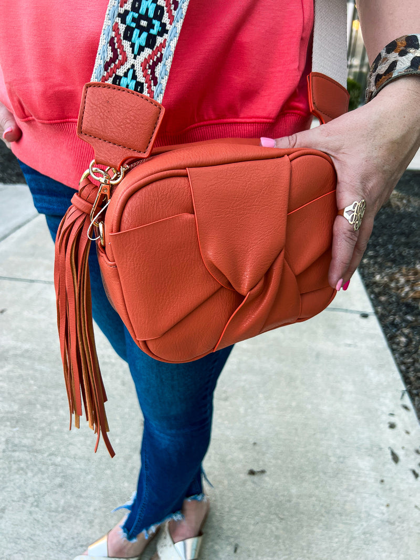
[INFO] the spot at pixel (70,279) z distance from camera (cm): 52.9
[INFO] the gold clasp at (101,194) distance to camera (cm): 48.2
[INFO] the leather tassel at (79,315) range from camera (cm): 54.2
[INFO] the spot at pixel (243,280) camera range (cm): 51.0
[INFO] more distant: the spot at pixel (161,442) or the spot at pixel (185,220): spot at pixel (161,442)
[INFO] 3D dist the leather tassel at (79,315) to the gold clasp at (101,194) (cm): 12.0
